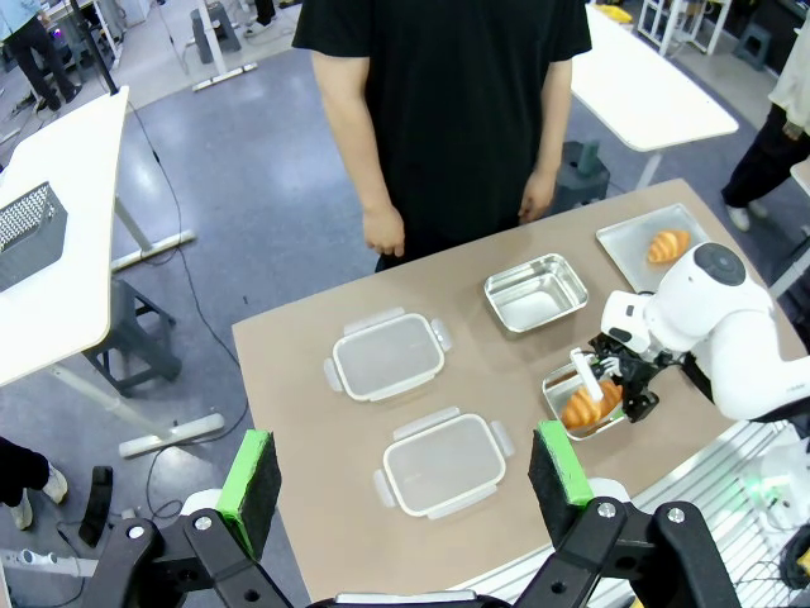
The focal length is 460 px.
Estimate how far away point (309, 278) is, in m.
1.995
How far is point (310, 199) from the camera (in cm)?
222.8
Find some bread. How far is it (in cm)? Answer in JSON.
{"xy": [671, 243], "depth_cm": 90.0}
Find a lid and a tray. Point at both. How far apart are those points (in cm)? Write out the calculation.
Lid: at (451, 461), depth ≈ 73.9 cm
Tray: at (541, 290), depth ≈ 90.3 cm
Offset across the image ≈ 35.4 cm
Depth offset = 90.3 - 73.9 = 16.4 cm
Distance = √(offset across the image² + depth offset²) = √(35.4² + 16.4²) = 39.0 cm
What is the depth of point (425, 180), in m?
0.875
